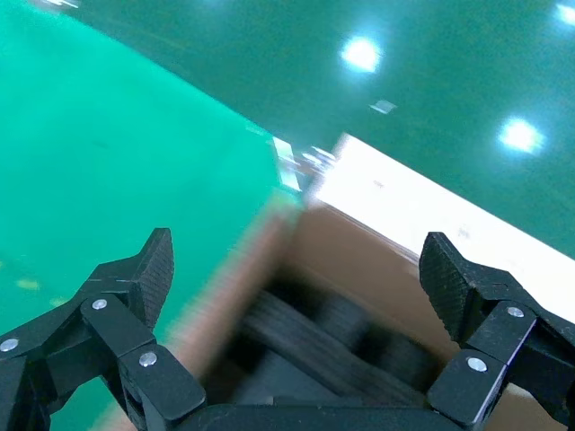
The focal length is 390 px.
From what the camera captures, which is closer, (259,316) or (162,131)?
(259,316)

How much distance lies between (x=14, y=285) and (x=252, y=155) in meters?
0.34

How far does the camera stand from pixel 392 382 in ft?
1.20

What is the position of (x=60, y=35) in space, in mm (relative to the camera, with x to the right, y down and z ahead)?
(-339, -269, 572)

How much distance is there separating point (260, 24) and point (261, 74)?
0.294ft

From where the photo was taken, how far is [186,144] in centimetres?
52.9

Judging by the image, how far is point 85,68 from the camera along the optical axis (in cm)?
55.7

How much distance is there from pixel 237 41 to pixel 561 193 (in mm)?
499

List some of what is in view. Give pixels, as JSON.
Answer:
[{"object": "blurred carton", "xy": [358, 243]}]

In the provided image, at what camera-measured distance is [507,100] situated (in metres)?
0.57

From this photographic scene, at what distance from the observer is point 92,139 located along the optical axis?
526mm

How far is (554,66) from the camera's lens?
0.59 m

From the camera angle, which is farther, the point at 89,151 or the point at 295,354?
the point at 89,151

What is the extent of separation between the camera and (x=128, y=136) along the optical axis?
20.86 inches

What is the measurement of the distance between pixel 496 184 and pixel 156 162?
0.46 m

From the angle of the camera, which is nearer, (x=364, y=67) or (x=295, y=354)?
(x=295, y=354)

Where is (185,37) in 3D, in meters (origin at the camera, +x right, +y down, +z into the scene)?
(-0.153, -0.266, 0.580)

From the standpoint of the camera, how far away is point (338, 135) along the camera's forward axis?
543 mm
